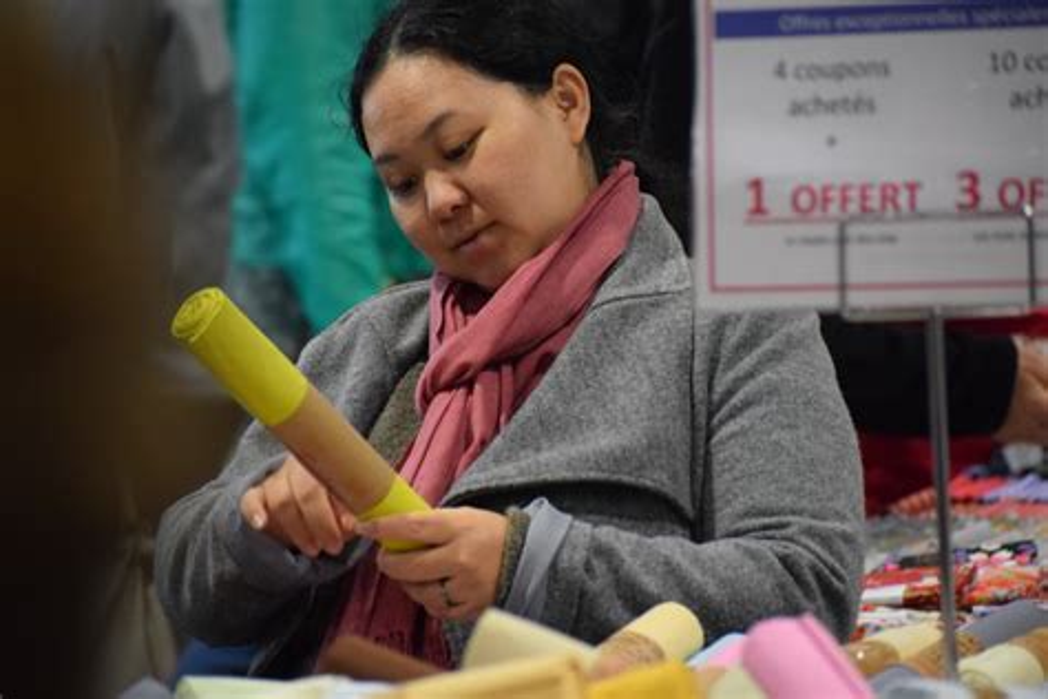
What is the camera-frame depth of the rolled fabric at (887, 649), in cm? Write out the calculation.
Opposite edges: (852, 660), (940, 625)
Actual size across the view ≈ 6.4 cm
Size in pixels = √((940 - 852)² + (660 - 625)²) = 95 px
Focal length ≈ 5640 px
Distance from the camera = focal length · actual size / size in pixels = 5640 · 6.4 / 95 = 380.0 cm
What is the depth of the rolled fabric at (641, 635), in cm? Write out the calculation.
Opposite edges: (597, 648), (703, 628)
Actual size across the view ≈ 7.1 cm
Size in pixels = √((703 - 597)² + (648 - 628)²) = 108 px
Distance from the camera = focal length · actual size / size in pixels = 5640 · 7.1 / 108 = 370.8 cm
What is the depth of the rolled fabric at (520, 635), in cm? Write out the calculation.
Opposite edges: (463, 653), (596, 650)
Actual size across the view ≈ 8.1 cm
Size in pixels = √((596 - 463)² + (653 - 650)²) = 133 px
Distance from the camera = focal length · actual size / size in pixels = 5640 · 8.1 / 133 = 343.5 cm
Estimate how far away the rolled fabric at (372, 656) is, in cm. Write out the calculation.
Opposite edges: (321, 653), (442, 672)
Actual size across the view ≈ 7.5 cm
Size in pixels = √((442 - 321)² + (672 - 653)²) = 122 px
Distance from the camera = focal length · actual size / size in pixels = 5640 · 7.5 / 122 = 346.7 cm
